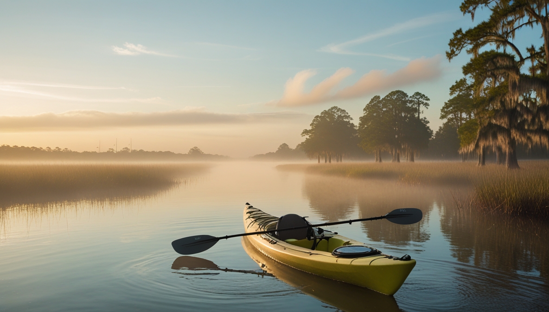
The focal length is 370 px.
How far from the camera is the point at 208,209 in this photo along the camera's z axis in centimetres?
1645

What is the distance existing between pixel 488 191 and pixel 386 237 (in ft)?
17.5

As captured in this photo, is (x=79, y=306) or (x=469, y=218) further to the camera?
(x=469, y=218)

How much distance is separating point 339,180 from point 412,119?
22.6m

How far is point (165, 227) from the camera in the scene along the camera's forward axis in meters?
12.4

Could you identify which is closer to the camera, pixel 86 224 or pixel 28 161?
pixel 86 224

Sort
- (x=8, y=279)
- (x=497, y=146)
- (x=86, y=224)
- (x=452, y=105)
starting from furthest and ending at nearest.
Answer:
(x=452, y=105)
(x=497, y=146)
(x=86, y=224)
(x=8, y=279)

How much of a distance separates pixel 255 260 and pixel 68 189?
16.6 metres

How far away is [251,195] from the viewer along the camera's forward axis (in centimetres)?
2266

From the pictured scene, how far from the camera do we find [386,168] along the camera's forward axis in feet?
103

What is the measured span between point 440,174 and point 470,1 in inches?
428

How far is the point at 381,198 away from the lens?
1934cm

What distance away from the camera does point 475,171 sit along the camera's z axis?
22.8m

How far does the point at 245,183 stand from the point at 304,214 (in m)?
17.9

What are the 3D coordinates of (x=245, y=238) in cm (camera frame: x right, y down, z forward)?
(-88, 247, 1108)

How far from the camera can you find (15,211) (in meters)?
15.0

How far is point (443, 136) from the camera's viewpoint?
7994 centimetres

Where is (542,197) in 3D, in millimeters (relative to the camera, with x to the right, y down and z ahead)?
(8329, 1289, 11477)

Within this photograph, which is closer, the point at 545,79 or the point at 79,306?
the point at 79,306

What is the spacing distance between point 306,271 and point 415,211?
307 centimetres

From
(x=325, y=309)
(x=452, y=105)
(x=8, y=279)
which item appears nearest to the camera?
(x=325, y=309)

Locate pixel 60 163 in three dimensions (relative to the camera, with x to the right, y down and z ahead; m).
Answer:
(-19.06, 0.64, 32.84)

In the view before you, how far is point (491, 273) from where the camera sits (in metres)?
7.11
